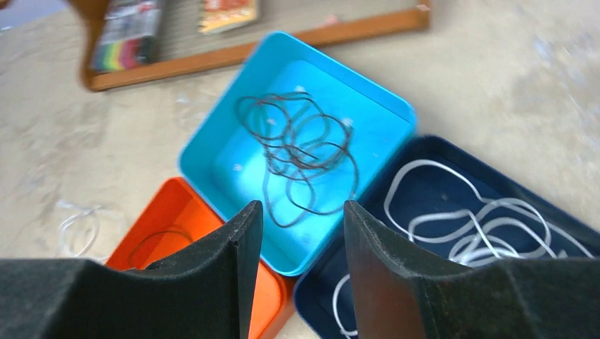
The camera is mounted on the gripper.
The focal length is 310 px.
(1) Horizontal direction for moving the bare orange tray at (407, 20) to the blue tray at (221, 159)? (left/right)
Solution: left
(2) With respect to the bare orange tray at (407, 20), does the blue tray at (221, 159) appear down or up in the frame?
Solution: down
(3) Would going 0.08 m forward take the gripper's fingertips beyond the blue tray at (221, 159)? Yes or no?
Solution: no
